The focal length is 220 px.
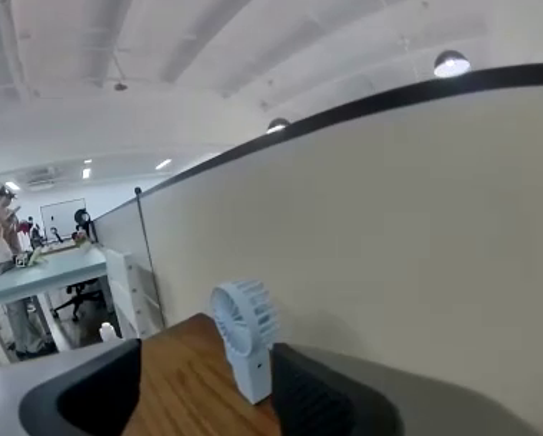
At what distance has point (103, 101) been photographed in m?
2.87

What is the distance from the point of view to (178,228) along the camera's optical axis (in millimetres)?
392

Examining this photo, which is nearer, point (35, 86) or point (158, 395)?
point (158, 395)

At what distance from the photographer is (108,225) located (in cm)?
99.9

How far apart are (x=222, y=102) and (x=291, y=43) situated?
78.47 inches

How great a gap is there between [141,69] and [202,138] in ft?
6.03

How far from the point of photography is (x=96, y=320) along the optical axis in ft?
4.81

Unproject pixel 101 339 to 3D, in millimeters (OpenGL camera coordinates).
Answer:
(-1315, -991, -1203)

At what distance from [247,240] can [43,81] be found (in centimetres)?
431.6

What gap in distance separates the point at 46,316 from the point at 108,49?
12.193 feet

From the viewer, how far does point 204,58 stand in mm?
3299

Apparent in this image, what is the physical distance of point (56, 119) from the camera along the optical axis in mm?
2292

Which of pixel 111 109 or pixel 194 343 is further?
pixel 111 109

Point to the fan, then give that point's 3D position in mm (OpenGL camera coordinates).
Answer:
[244, 336], at (-19, -100, -168)

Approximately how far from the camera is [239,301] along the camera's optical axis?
0.552ft

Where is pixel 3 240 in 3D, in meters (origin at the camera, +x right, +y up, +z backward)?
(-1.893, -0.119, -0.779)

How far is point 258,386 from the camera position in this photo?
17.8 cm

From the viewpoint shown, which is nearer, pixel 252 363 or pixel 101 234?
pixel 252 363
